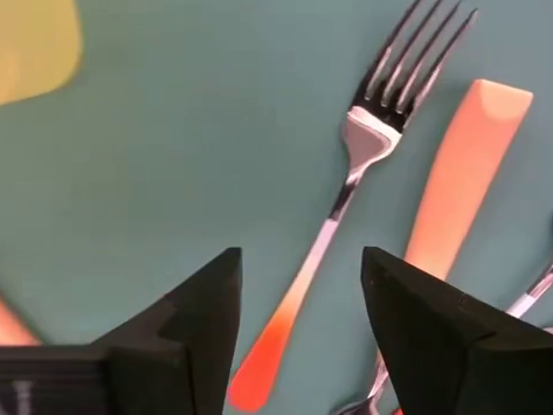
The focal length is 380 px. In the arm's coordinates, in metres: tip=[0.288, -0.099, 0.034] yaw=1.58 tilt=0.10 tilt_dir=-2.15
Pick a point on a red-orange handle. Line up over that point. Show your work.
Red-orange handle: at (305, 285)
Spot straight below the gripper: (311, 219)
Error right in the image ≈ -0.001 m
Error up in the image ≈ -0.027 m
Image right, in the arm's axes = (cos(yaw), sin(yaw)) = (cos(1.58), sin(1.58)) = (-0.009, 1.000)
Image up, in the arm's axes = (-sin(yaw), cos(yaw)) = (-1.000, -0.009)
Move = error right × image right + error up × image up = -0.001 × (-0.009, 1.000) + (-0.027) × (-1.000, -0.009) = (0.027, -0.001) m
Target = tip + move = (0.288, -0.099) + (0.027, -0.001) = (0.315, -0.100) m
Length of the move = √(0.027² + (-0.001)²) = 0.027 m
Lined up before moving (within 0.02 m)? 0.027 ≥ 0.02, so no
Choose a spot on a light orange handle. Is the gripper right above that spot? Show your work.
Light orange handle: at (464, 170)
Spot straight below the gripper: (311, 219)
Error right in the image ≈ 0.052 m
Error up in the image ≈ 0.022 m
Image right, in the arm's axes = (cos(yaw), sin(yaw)) = (cos(1.58), sin(1.58)) = (-0.009, 1.000)
Image up, in the arm's axes = (-sin(yaw), cos(yaw)) = (-1.000, -0.009)
Move = error right × image right + error up × image up = 0.052 × (-0.009, 1.000) + 0.022 × (-1.000, -0.009) = (-0.022, 0.052) m
Target = tip + move = (0.288, -0.099) + (-0.022, 0.052) = (0.266, -0.047) m
Length of the move = √((-0.022)² + 0.052²) = 0.056 m
Lined up (within 0.02 m)? 0.056 ≥ 0.02, so no
